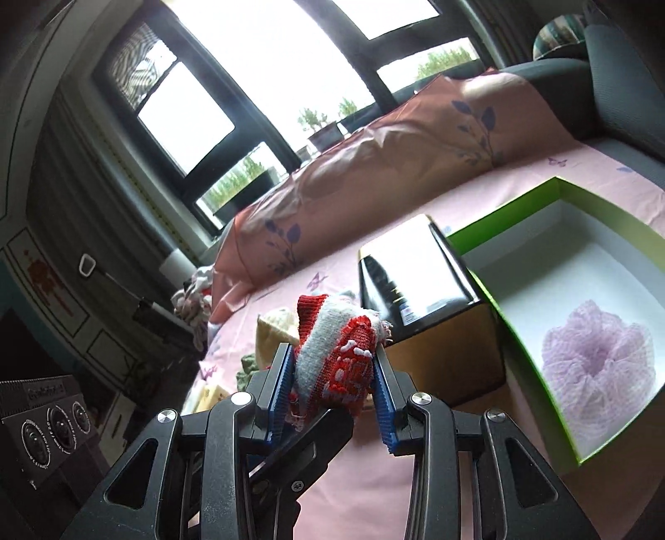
**how far point (x=182, y=270) from the sock near (x=339, y=357)
[mm] No need to be exact.**
1269 millimetres

**Of the two, the bed near (x=367, y=488) and the sock near (x=339, y=357), which one is farther back?**
The bed

**Please compare the open box near (x=520, y=208) and point (x=182, y=270) and say which is nearer to the camera.**
The open box near (x=520, y=208)

**Estimate the real-world distance between point (x=152, y=295) and the bed near (x=367, y=488). [mm] No need to be exact.**
1772 millimetres

**How far apart are point (x=402, y=252) and the open box near (x=520, y=208) in real space, point to point? [mm] No need to be exact.**
183 millimetres

**closest to cam between the dark carton near (x=416, y=270) and point (x=155, y=187)?**
The dark carton near (x=416, y=270)

